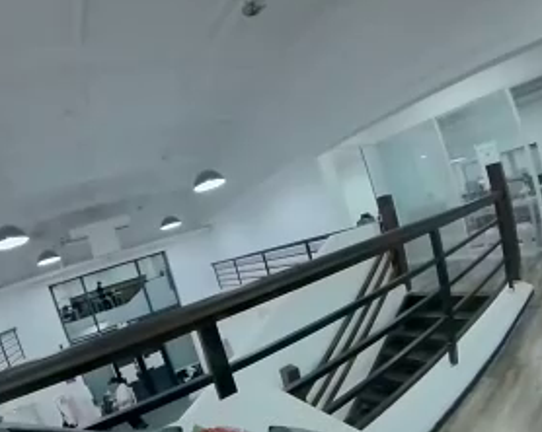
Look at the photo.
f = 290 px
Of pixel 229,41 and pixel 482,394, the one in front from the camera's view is pixel 482,394.
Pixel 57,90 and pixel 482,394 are 15.9 feet apart.
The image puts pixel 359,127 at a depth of 12.4 feet.
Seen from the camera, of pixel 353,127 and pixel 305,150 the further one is pixel 305,150.
